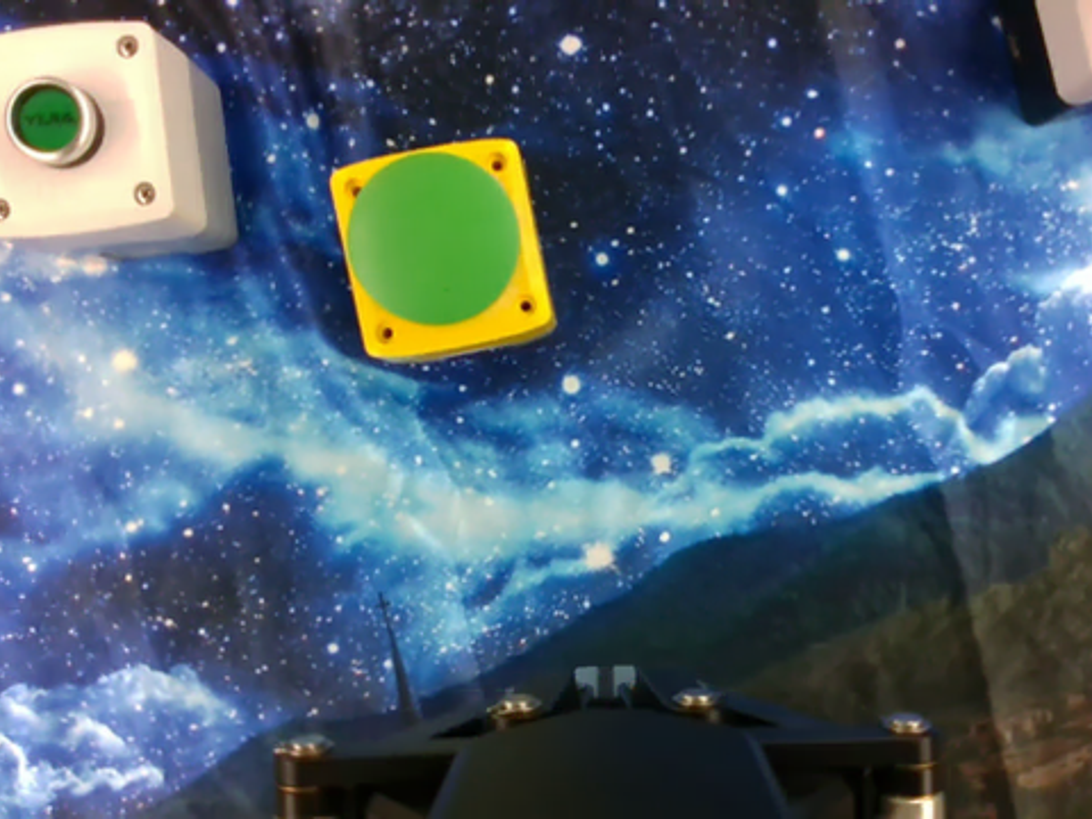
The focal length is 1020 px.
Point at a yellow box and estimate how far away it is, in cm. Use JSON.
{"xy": [517, 319], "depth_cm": 38.0}
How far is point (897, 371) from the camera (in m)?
0.446
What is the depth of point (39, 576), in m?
0.438
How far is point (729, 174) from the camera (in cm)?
44.2
